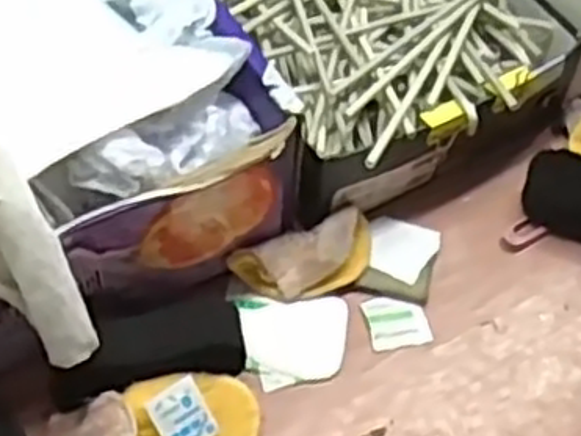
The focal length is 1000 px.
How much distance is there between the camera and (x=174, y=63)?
2.164 ft

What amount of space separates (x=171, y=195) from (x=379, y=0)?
27.3 cm

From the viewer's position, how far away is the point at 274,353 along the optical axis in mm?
700

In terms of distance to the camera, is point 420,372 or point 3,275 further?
point 420,372

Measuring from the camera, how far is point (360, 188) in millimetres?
747

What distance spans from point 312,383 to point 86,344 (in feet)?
0.56

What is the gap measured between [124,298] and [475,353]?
25.2 centimetres

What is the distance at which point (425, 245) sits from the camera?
0.75m

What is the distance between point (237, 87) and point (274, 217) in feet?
0.32

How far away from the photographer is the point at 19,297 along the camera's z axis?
580mm

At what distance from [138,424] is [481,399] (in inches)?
9.27

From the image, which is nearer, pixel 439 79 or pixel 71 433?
pixel 71 433

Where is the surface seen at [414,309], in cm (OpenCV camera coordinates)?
(9.1, 6.7, 72.8)

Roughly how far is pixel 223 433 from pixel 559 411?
23.3 cm

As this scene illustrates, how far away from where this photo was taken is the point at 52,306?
573 mm

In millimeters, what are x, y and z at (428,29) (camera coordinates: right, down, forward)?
(106, -146, 762)

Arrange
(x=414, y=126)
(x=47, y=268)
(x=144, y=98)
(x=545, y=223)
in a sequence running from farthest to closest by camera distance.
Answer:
1. (x=545, y=223)
2. (x=414, y=126)
3. (x=144, y=98)
4. (x=47, y=268)

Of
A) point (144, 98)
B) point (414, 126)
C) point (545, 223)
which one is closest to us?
point (144, 98)

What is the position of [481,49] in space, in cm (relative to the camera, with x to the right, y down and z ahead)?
(14.8, -13.0, 76.2)

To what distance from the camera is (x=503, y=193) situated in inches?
31.01

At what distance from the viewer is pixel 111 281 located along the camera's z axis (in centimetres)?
66.3

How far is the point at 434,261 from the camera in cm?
75.3
